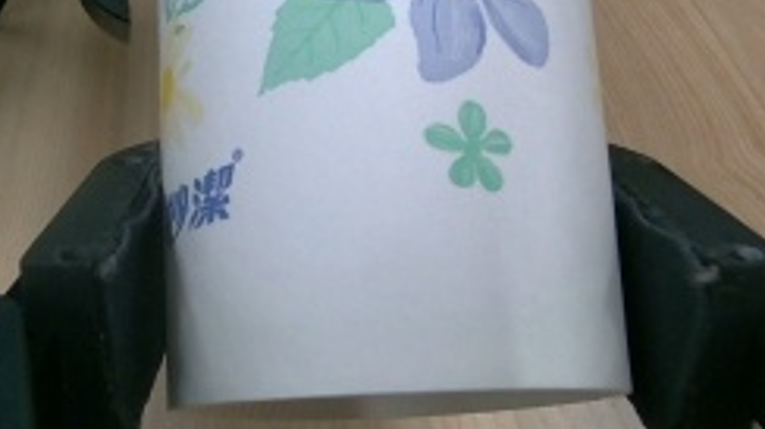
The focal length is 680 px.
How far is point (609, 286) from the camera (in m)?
0.075
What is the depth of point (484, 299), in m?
0.066
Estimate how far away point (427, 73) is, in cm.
6.9
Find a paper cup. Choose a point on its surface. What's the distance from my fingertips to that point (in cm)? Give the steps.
Where the fingertips would meet: pixel (369, 192), depth ≈ 11.2 cm
Paper cup: pixel (396, 280), depth ≈ 6.6 cm
Ahead = object depth − fingertip depth = 6.6 − 11.2 = -4.6 cm
Right of the fingertips ≈ -0.1 cm
Down from the fingertips ≈ 0.6 cm
Total distance = √(ahead² + right² + down²) = √((-4.6)² + (-0.1)² + 0.6²) = 4.6 cm
